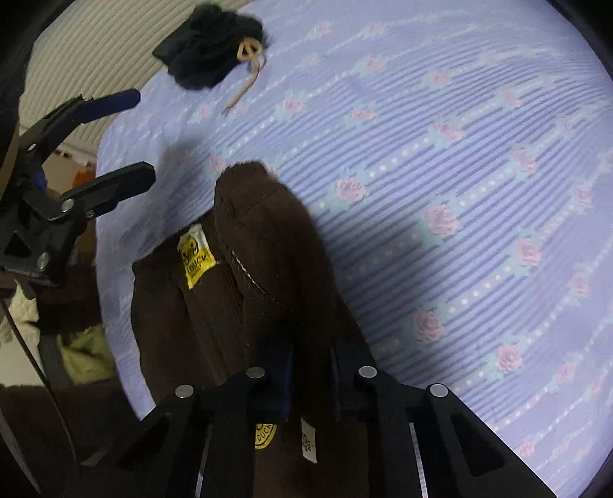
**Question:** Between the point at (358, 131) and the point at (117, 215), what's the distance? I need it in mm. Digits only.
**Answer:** 364

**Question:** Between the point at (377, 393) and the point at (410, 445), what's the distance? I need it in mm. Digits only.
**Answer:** 22

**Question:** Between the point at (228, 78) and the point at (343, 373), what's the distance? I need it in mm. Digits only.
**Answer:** 330

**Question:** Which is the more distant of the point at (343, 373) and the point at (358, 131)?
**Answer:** point at (358, 131)

